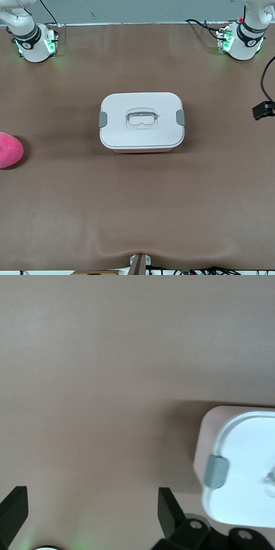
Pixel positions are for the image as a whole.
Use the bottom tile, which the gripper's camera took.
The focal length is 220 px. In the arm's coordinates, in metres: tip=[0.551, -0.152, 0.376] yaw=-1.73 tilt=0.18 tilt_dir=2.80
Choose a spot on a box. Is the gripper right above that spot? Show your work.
Box: pixel (248, 464)
Spot straight below the gripper: (107, 399)
Offset right in the image ≈ 0.259 m
Offset up in the image ≈ -0.093 m
Image right, in the arm's axes = (cos(yaw), sin(yaw)) = (cos(-1.73), sin(-1.73)) = (-0.159, -0.987)
Image up, in the arm's axes = (-sin(yaw), cos(yaw)) = (0.987, -0.159)
Move = offset right × image right + offset up × image up = 0.259 × (-0.159, -0.987) + (-0.093) × (0.987, -0.159) = (-0.133, -0.241) m
Target = tip + move = (0.551, -0.152) + (-0.133, -0.241) = (0.418, -0.393) m
Distance to move = √((-0.133)² + (-0.241)²) = 0.275 m
Lined up (within 0.02 m)? 0.275 ≥ 0.02, so no
